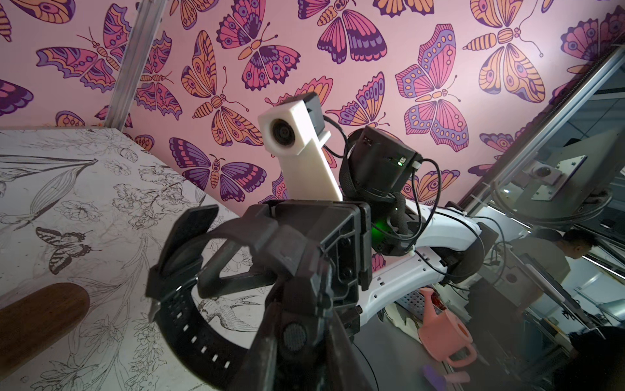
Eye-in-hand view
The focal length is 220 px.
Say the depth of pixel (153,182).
0.585 m
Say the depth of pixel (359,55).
0.568 m
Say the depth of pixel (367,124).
0.606 m
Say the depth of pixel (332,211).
0.157 m
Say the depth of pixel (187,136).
0.687 m
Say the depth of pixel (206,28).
0.601 m
